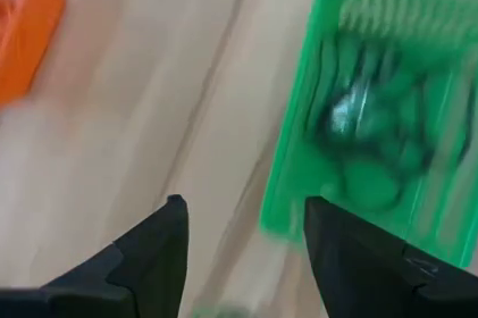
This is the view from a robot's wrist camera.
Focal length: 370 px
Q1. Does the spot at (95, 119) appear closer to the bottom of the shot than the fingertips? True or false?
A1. False

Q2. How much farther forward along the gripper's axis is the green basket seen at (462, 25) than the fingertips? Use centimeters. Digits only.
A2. 12.3

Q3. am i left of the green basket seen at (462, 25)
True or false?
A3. True

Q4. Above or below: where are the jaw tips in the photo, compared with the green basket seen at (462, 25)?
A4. Below

